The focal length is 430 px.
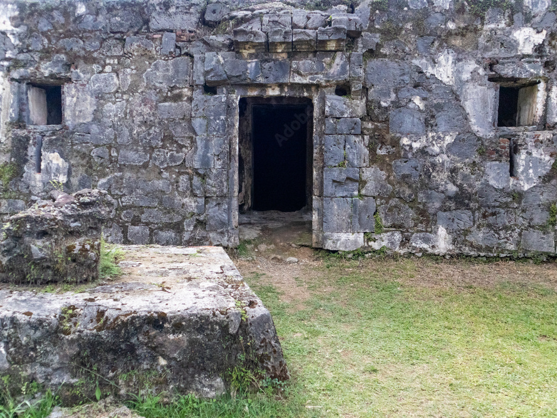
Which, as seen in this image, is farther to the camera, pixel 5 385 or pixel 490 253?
pixel 490 253

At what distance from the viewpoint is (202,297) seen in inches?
94.8

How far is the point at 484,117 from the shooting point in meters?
5.46

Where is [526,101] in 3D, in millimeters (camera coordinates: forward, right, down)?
(5718, 3258, -1416)

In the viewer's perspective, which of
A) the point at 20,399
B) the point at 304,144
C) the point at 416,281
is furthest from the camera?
the point at 304,144

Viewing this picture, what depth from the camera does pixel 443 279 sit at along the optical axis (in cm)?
497

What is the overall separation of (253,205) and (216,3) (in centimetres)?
402

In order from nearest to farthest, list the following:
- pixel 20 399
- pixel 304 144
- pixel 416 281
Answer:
1. pixel 20 399
2. pixel 416 281
3. pixel 304 144

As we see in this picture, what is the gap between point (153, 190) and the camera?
5653 mm

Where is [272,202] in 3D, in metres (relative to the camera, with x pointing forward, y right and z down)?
(9.32, -0.13, -0.15)

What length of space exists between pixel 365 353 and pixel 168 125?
3.87m

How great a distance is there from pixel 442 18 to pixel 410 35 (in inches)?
17.5

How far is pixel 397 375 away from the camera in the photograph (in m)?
2.80

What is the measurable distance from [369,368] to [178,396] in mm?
1354

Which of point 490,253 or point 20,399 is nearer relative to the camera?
point 20,399

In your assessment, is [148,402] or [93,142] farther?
[93,142]

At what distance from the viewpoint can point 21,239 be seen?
2470mm

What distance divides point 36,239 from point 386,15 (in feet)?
16.1

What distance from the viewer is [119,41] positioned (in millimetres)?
5626

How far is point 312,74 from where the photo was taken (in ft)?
17.9

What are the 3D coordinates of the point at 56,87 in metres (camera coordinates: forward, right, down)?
(6.22, -3.26, -1.78)

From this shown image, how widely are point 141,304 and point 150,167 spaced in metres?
3.67

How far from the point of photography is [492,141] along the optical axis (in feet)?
18.0
